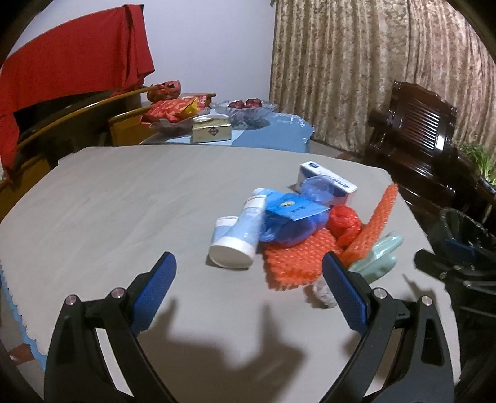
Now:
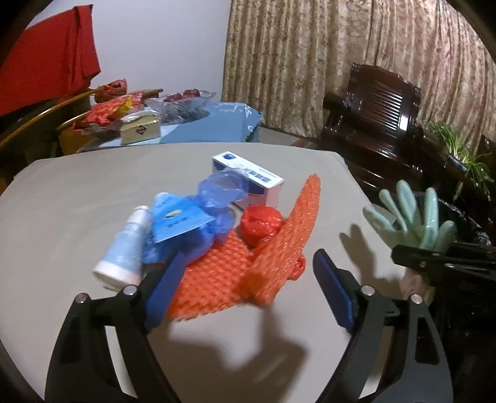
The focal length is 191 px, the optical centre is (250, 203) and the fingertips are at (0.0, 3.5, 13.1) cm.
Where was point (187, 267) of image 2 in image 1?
[292, 247]
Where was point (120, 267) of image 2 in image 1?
[245, 242]
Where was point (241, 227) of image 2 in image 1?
[329, 220]
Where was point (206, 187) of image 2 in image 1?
[310, 187]
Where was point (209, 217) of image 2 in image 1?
[325, 208]
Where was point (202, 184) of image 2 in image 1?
[302, 185]
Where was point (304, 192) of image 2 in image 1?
[386, 197]
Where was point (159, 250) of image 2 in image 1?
[277, 231]
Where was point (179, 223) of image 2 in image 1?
[299, 210]
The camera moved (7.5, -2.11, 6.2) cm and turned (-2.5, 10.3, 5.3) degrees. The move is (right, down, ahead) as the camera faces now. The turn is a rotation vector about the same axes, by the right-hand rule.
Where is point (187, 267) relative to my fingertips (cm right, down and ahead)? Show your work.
Same point in image 1: (292, 247)
Lens distortion: too large to triangulate
Depth by eye: about 16.8 cm
Right of the camera: about -6.0 cm
Down from the camera: about 6.1 cm
From the fingertips = (right, down, depth) - fingertips = (-6.0, 6.1, 16.8) - (0.0, 3.5, 13.1) = (-6.0, 2.6, 3.7) cm
Between the fingers? no
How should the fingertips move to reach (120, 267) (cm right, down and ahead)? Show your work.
Same point in image 1: (245, 242)
Lens distortion: too large to triangulate
Depth by eye: about 12.9 cm
Right of the camera: about -11.1 cm
Down from the camera: about 5.4 cm
From the fingertips = (right, down, depth) - fingertips = (-11.1, 5.4, 12.9) - (0.0, 3.5, 13.1) = (-11.1, 1.9, -0.2) cm
Between the fingers? no
